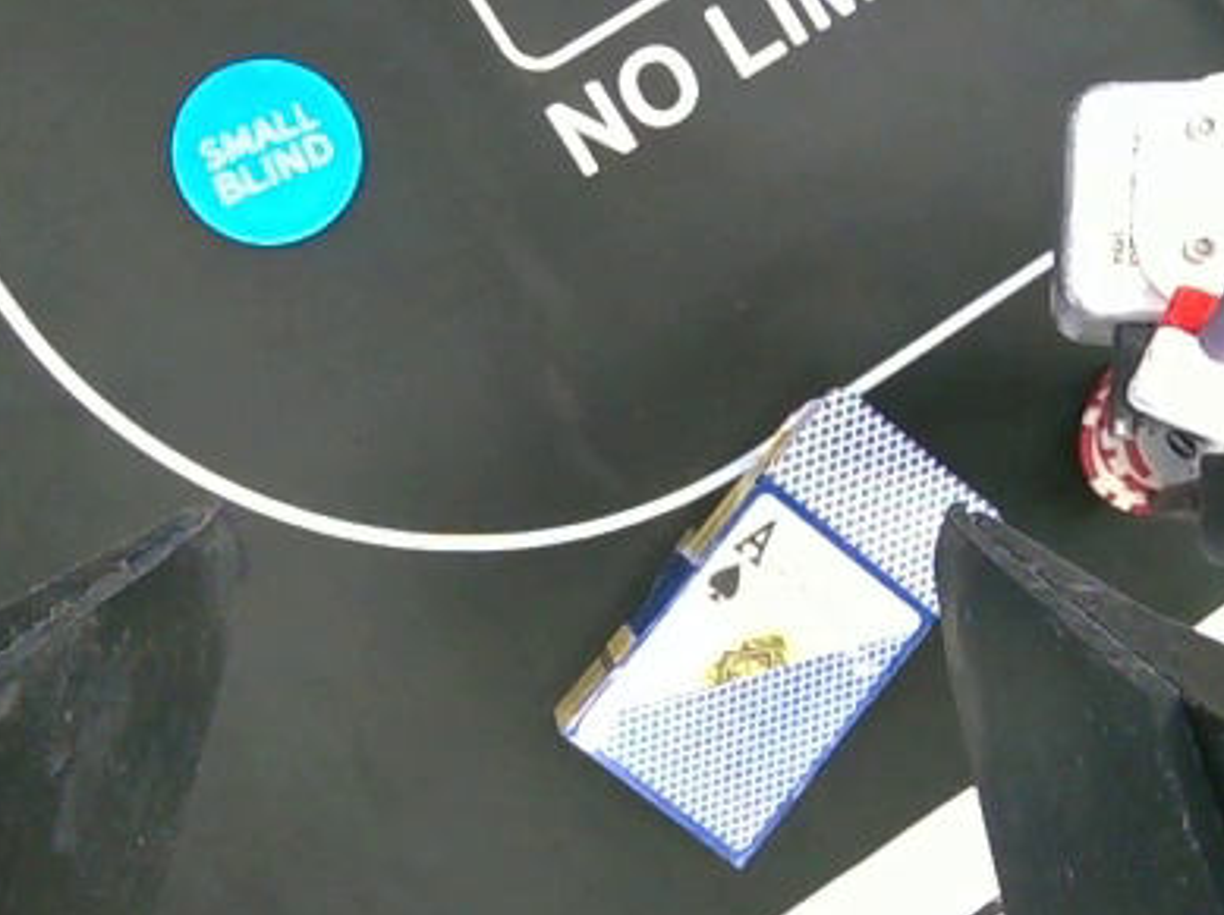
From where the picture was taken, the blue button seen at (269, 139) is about 33.4 cm away.
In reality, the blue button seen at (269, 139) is 5.0 cm wide.
